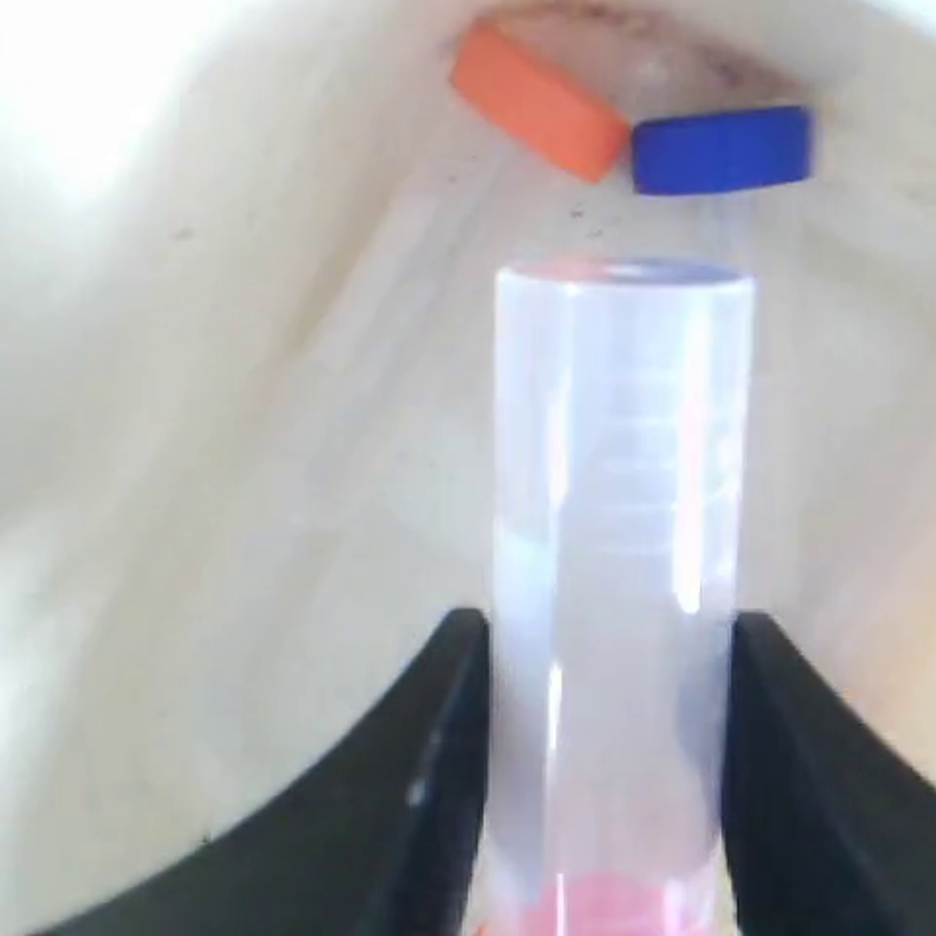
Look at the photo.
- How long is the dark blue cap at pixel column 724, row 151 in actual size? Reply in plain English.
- That's around 3.4 cm.
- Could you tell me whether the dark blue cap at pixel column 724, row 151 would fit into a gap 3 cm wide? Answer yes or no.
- Yes.
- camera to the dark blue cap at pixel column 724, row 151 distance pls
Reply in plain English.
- Looks like 17.2 cm.
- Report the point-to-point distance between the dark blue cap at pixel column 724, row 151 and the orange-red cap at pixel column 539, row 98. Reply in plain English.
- Around 3.4 cm, point to point.
